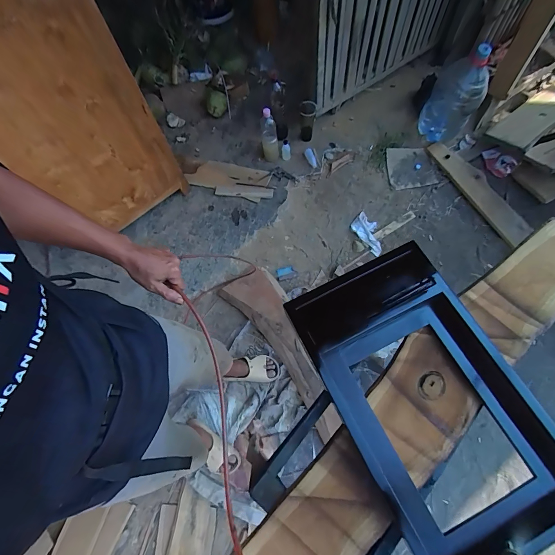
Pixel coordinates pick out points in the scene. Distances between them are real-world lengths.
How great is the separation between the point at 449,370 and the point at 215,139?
1.53m

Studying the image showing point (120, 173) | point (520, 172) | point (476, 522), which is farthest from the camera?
point (520, 172)

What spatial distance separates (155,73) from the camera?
5.561 feet

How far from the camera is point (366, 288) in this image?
58.5 centimetres

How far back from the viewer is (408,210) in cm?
149.5

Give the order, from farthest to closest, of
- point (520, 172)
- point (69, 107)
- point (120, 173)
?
point (520, 172), point (120, 173), point (69, 107)

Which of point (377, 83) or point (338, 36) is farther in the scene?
point (377, 83)

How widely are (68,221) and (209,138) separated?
4.270ft

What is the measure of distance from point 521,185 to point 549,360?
82.8 cm

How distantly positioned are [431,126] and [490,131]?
0.27m

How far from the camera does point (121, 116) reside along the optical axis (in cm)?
109.7

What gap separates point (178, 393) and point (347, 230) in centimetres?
105.7

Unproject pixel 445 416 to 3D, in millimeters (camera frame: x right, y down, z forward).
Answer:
(306, 252, 521)

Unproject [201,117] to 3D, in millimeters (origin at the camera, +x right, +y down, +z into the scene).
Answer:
(-384, -816, 1651)

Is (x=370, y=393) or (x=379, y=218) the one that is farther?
(x=379, y=218)

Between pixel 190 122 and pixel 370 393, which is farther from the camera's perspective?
pixel 190 122

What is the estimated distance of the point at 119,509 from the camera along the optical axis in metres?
1.07

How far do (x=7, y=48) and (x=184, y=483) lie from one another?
1.42m

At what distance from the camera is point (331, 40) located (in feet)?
4.05

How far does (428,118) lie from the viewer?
155.9cm

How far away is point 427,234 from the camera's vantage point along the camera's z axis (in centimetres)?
149.7

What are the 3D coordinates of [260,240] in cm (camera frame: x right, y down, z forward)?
(-7.3, -16.9, 146.1)

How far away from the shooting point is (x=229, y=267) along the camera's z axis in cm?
140.9
